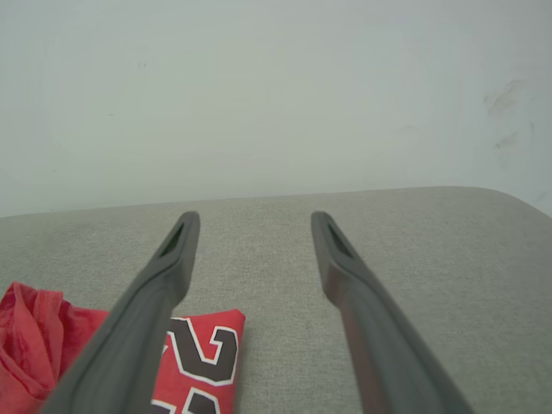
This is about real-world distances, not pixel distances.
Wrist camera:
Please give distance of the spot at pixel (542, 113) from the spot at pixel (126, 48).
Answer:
Roughly 34.3 inches
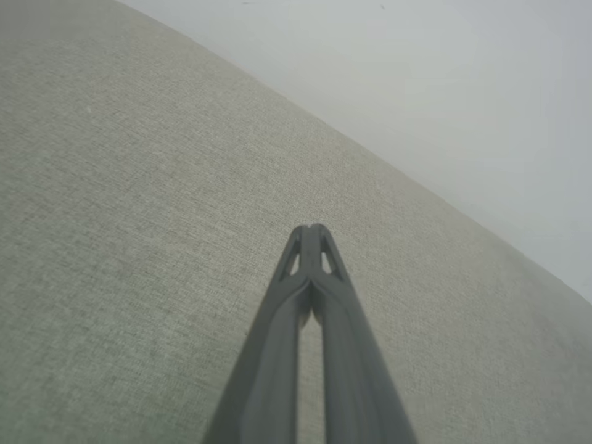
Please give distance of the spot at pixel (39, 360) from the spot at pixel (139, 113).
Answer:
Roughly 7.4 inches
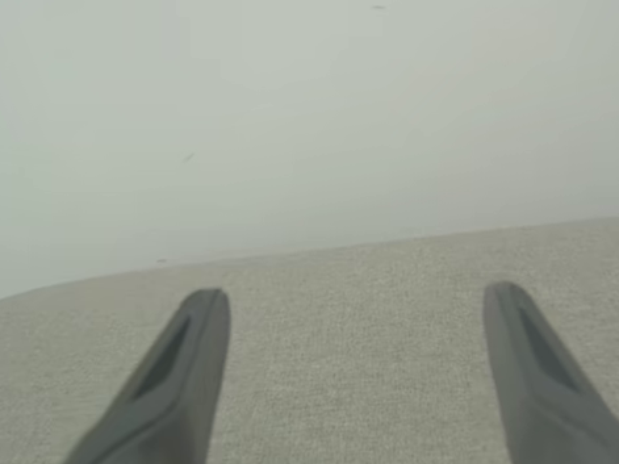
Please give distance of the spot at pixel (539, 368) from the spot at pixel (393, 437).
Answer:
Roughly 8.7 inches
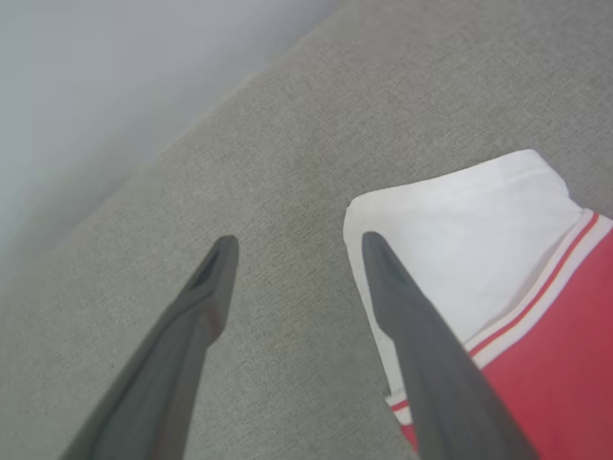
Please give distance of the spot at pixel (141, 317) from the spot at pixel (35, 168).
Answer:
Roughly 9.6 inches
